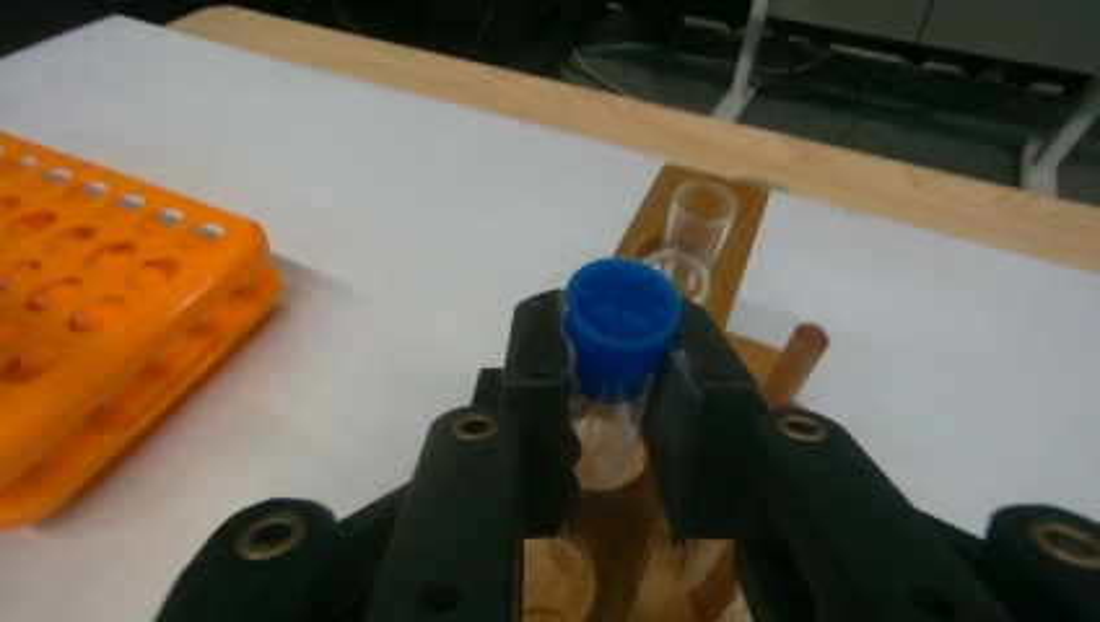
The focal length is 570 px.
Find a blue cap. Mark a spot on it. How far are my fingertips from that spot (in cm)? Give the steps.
Where the fingertips would meet: pixel (593, 343), depth ~ 11.2 cm
Blue cap: pixel (623, 304), depth ~ 9.2 cm
Ahead = object depth - fingertip depth = 9.2 - 11.2 = -2.0 cm
Right of the fingertips ~ 0.3 cm
Down from the fingertips ~ -0.7 cm
Distance = sqrt(ahead**2 + right**2 + down**2) = sqrt((-2.0)**2 + 0.3**2 + (-0.7)**2) = 2.1 cm
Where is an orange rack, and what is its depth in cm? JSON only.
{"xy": [138, 278], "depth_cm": 20.7}
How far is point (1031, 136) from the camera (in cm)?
150.2
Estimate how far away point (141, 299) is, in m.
0.195
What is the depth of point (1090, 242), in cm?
31.6
